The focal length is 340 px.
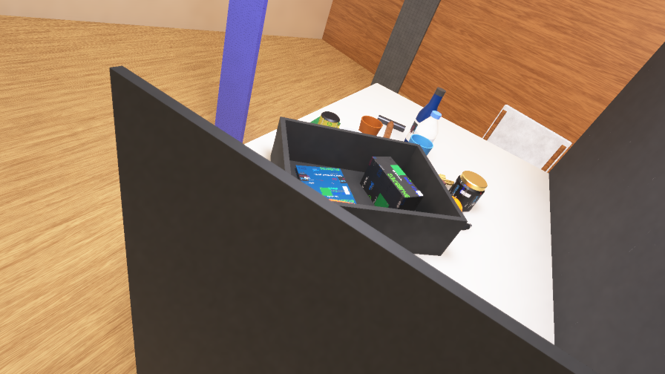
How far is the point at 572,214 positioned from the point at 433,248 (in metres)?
0.511

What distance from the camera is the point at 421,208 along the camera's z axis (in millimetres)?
887

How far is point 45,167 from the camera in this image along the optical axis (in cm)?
169.0

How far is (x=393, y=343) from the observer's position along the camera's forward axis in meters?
0.445

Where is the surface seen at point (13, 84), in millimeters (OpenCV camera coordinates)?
(-1971, -631, 2086)

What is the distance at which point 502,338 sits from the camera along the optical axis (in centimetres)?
35.8

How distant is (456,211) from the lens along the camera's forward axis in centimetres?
75.5

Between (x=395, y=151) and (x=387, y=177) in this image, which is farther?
(x=395, y=151)

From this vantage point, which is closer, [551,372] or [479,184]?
[551,372]

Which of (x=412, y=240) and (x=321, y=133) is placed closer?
(x=412, y=240)

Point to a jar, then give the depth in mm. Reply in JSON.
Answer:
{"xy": [468, 189], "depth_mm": 932}

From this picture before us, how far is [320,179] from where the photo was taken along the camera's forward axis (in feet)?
2.828

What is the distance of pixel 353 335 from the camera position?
478 mm

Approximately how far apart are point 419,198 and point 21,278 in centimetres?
148.9

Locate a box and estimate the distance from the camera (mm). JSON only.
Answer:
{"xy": [390, 185], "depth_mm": 814}

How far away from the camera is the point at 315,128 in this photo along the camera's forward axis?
2.801 ft

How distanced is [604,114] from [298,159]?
44.77 inches

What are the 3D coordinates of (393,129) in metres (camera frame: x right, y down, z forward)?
(0.231, -0.217, 1.273)

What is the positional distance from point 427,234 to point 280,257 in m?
0.380
